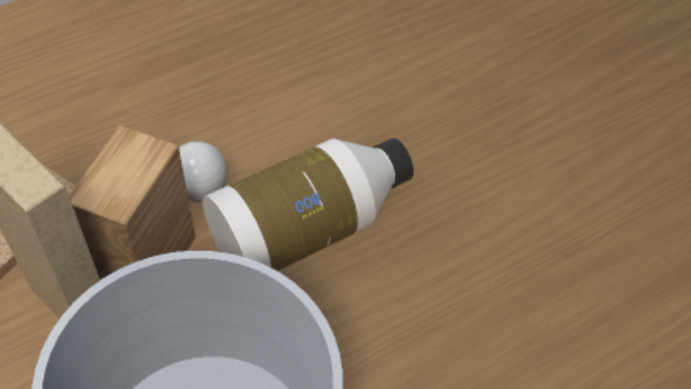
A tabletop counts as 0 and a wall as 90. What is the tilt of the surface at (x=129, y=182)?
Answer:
0 deg
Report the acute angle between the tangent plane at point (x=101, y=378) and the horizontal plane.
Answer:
84 deg
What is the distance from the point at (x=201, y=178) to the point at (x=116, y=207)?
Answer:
3.9 in
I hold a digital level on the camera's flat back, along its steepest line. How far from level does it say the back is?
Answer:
38 deg
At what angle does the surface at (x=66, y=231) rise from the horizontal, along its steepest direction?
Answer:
90 deg
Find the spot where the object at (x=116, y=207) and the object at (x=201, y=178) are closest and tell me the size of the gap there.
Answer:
0.7 in
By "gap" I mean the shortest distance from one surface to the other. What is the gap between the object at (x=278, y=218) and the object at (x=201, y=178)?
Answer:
0.6 in
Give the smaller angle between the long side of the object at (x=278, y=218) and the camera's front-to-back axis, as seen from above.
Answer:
55 deg
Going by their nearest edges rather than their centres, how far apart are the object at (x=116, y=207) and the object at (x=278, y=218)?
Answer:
0.3 in
